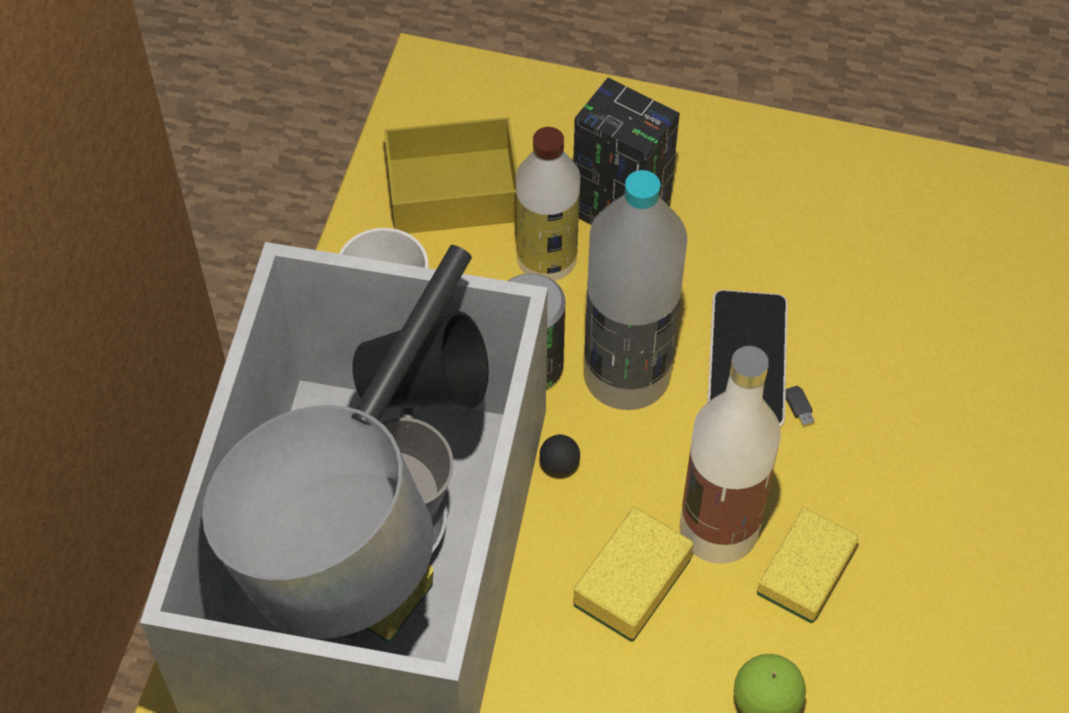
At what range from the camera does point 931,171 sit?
2038mm

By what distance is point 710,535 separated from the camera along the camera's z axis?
1.75m

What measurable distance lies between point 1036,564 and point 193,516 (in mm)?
789

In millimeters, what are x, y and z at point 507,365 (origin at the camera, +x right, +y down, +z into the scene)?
(-26, 8, 1793)

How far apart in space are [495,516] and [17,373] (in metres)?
0.80

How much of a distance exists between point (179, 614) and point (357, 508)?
172 mm

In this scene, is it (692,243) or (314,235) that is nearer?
(692,243)

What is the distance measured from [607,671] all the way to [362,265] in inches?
17.00

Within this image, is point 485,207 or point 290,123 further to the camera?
point 290,123

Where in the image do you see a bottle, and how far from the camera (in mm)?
[633, 295], 1708 mm

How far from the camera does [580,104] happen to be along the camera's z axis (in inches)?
82.10

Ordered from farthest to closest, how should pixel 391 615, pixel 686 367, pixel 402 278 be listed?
1. pixel 686 367
2. pixel 402 278
3. pixel 391 615

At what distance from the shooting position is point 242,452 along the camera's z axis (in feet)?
5.20

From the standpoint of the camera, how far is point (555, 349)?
1836 mm

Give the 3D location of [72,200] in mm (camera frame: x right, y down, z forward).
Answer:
(-532, -179, 2185)

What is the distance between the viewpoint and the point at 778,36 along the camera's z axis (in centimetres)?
336.3

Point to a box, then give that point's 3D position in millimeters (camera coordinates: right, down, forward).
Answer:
[621, 145], at (85, -206, 1858)

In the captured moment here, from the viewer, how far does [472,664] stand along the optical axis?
1580mm

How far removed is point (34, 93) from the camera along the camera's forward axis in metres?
2.02
